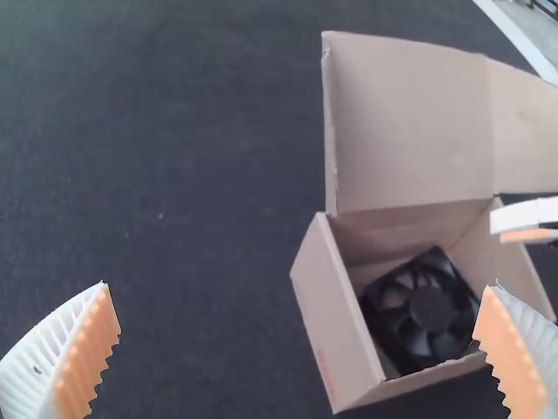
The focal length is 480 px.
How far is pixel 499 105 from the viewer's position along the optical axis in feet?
1.23

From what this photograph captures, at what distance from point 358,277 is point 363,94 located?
163 millimetres

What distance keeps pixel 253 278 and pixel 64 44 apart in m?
0.39

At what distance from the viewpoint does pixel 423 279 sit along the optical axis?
0.38 metres

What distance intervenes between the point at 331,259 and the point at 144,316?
0.497 feet

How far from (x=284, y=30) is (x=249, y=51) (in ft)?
0.28

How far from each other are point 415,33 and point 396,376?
574mm

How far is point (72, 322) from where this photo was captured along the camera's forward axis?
0.10 meters

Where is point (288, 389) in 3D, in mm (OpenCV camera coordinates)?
(-9, 129, 343)

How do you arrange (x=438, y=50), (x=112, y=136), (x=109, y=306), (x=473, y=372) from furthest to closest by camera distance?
(x=112, y=136) > (x=473, y=372) > (x=438, y=50) > (x=109, y=306)

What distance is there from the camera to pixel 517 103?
1.188 feet

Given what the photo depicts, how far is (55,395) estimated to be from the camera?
0.08m

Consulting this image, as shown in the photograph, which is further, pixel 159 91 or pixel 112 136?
pixel 159 91

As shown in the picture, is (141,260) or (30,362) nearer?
(30,362)

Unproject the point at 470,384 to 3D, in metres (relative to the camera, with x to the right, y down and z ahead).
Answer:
(0.152, 0.148, 0.382)

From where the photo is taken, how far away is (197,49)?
0.55m

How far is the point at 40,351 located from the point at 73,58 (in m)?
0.51

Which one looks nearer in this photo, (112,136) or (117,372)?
(117,372)

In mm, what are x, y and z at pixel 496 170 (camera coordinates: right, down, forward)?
(170, -41, 386)

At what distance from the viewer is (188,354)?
1.110 ft

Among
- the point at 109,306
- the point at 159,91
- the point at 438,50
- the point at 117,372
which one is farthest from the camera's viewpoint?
the point at 159,91

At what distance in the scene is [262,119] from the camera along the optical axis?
0.50 metres

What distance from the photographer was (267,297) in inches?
15.13
